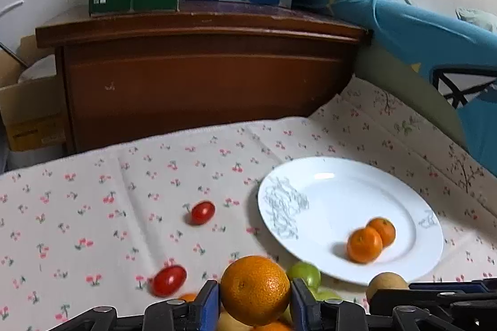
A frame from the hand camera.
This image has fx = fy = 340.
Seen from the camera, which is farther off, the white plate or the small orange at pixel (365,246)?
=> white plate
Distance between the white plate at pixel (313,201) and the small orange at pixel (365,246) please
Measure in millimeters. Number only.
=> 95
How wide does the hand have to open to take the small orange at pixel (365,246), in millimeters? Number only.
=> 33
